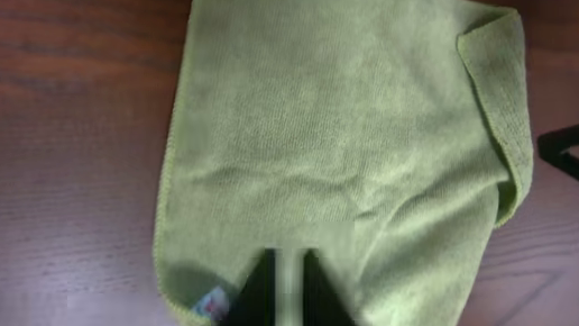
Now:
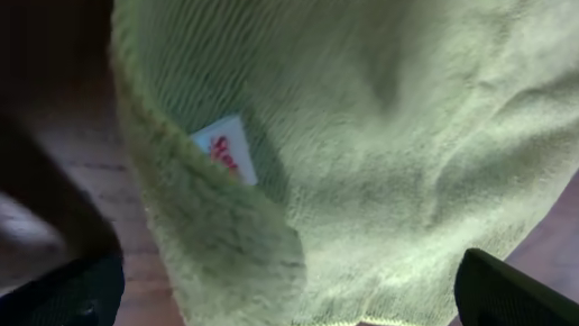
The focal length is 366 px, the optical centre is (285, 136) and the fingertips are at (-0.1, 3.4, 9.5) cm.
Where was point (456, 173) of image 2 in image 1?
[374, 269]
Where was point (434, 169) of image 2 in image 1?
[356, 271]
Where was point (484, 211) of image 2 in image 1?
[401, 287]
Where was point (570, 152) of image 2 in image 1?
[472, 224]
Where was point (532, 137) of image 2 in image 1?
[437, 223]
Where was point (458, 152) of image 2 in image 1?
[373, 254]
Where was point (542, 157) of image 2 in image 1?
[445, 236]
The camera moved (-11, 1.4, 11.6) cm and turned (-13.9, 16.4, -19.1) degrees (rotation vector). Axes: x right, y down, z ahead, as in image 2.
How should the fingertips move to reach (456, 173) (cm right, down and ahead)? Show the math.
Match in image 1: (374, 269)
Lens distortion: small
Without the rotation = (374, 269) rotated by (13.9, -16.4, 19.1) degrees = (236, 178)
Shift in x = 236 − 456 = -220 px
Pixels from centre = 236 − 285 = -49 px
Depth = (focal length × move right − pixels from centre × move ahead) ÷ shift = (366 × (-11) − (-49) × 11.6) ÷ (-220) = (-4026 − (-568.4)) ÷ (-220) = -3457.6 ÷ (-220) = 15.7 cm
Right of the camera = (x − centre x) × depth ÷ focal length = (456 − 285) × 15.7 ÷ 366 = 7.3 cm
Down from the camera = (y − centre y) × depth ÷ focal length = (173 − 136) × 15.7 ÷ 366 = 1.6 cm
Offset = (right, down, depth) − fingertips = (7.3, 1.6, 15.7) − (-0.1, 3.4, 9.5) = (7.4, -1.8, 6.2) cm
Between the fingers? no
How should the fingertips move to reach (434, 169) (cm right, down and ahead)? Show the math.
Match in image 1: (356, 271)
Lens distortion: small
Without the rotation = (356, 271) rotated by (13.9, -16.4, 19.1) degrees = (220, 175)
Shift in x = 220 − 434 = -214 px
Pixels from centre = 220 − 285 = -65 px
Depth = (focal length × move right − pixels from centre × move ahead) ÷ shift = (366 × (-11) − (-65) × 11.6) ÷ (-214) = (-4026 − (-754)) ÷ (-214) = -3272 ÷ (-214) = 15.3 cm
Right of the camera = (x − centre x) × depth ÷ focal length = (434 − 285) × 15.3 ÷ 366 = 6.2 cm
Down from the camera = (y − centre y) × depth ÷ focal length = (169 − 136) × 15.3 ÷ 366 = 1.4 cm
Offset = (right, down, depth) − fingertips = (6.2, 1.4, 15.3) − (-0.1, 3.4, 9.5) = (6.3, -2.0, 5.8) cm
Between the fingers? no
